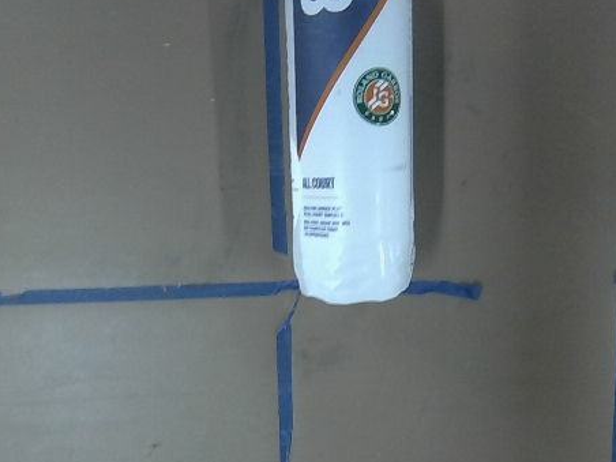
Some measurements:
The distance from the camera to the surface at (190, 295) is 43.1 cm.
The camera is separated from the surface at (273, 301) by 43.2 cm.
Along the camera's viewing axis, the surface at (361, 34) is 34.5 cm out.
Going straight from the surface at (361, 34) to the surface at (273, 301) covers 18.4 cm.
The direct distance between the surface at (425, 106) and the surface at (190, 295) works out to 20.2 cm.
The camera is separated from the surface at (563, 409) by 44.0 cm.
